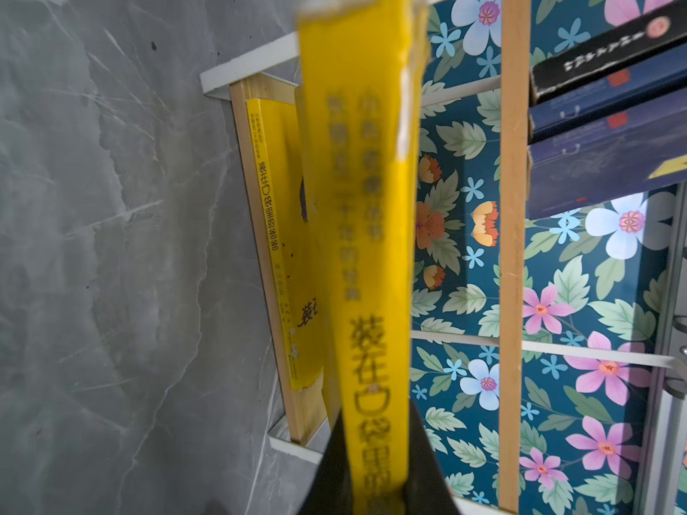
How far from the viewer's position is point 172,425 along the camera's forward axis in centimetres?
20.8

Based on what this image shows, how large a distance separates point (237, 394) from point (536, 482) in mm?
521

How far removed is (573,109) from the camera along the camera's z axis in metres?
0.11

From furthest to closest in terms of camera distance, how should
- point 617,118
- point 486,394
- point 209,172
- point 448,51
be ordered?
point 486,394 > point 448,51 > point 209,172 > point 617,118

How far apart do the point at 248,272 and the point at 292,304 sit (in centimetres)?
5.5

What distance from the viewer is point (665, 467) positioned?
33.3 cm

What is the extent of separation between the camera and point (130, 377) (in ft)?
0.61

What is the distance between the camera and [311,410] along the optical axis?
0.894ft

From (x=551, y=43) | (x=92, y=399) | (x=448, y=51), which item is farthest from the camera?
(x=448, y=51)

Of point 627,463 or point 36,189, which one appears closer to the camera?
point 36,189

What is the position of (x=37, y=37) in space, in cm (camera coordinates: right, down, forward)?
(-14.0, -9.5, 14.8)

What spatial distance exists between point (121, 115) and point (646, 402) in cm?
62.2

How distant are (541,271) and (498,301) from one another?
2.86 inches

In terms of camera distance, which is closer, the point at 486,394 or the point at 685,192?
the point at 685,192

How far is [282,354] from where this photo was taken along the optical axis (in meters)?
0.24

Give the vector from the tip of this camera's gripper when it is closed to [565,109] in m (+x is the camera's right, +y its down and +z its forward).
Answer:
(0.085, -0.107, 0.016)

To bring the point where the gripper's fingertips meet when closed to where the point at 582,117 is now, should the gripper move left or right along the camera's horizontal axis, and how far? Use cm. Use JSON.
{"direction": "right", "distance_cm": 9.3}

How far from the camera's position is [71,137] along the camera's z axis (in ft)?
0.52

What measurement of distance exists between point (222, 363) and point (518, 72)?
0.26 meters

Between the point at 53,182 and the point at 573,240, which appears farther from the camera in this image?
the point at 573,240

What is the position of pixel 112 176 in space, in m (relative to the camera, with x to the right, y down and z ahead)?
(-0.126, -0.042, 0.174)

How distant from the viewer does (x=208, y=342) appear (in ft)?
0.75

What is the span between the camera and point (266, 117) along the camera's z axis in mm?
200

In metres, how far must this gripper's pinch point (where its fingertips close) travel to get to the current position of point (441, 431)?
0.53

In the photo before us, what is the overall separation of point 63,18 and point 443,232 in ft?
1.34

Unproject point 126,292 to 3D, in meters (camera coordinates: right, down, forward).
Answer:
(-0.123, 0.018, 0.182)

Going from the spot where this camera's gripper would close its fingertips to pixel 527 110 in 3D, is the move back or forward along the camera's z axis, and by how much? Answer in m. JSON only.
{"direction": "forward", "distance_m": 0.024}
